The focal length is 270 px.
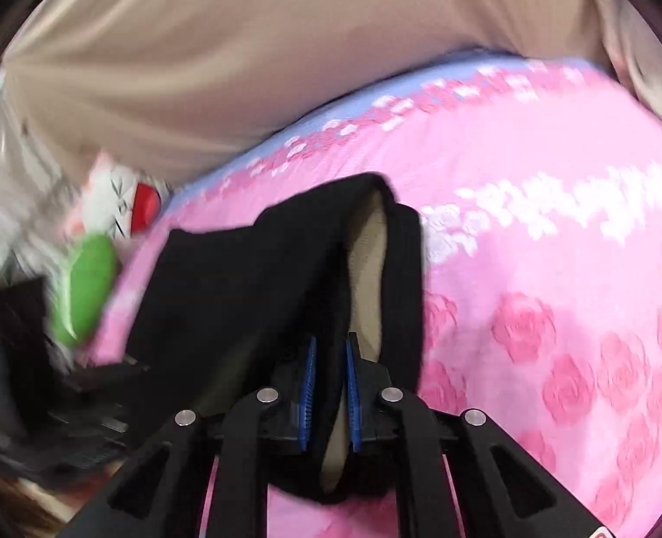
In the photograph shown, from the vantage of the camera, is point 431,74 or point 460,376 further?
point 431,74

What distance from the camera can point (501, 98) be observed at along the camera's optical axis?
237 millimetres

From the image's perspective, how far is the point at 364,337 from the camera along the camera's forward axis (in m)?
0.128

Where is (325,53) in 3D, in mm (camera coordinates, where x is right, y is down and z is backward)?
(-10, -359, -342)

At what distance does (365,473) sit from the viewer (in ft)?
0.298

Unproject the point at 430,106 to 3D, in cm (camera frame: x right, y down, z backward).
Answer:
(13.0, -21.7, -29.4)

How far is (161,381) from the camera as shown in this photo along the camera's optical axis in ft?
0.445

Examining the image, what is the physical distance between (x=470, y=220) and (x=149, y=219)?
0.950 metres

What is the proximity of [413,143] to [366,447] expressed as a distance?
0.282m

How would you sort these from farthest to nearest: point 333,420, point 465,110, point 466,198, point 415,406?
point 465,110 → point 466,198 → point 333,420 → point 415,406

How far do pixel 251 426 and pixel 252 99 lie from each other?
1.785 feet

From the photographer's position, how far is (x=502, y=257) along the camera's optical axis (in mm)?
138

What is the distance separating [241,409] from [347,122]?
433 mm

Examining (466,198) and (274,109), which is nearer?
(466,198)

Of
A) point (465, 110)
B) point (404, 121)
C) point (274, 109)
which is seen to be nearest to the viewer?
point (465, 110)

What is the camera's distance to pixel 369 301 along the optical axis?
5.48 inches

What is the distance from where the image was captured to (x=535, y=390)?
0.291 feet

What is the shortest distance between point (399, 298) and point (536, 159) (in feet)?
0.559

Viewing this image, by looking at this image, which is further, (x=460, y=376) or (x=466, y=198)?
(x=466, y=198)

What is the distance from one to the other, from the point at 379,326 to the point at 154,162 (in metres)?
0.847

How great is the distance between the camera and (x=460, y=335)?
0.417 ft

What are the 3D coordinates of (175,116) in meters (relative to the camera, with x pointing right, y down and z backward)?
(-0.356, -0.351, -0.468)

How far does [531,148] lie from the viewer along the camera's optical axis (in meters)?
0.170
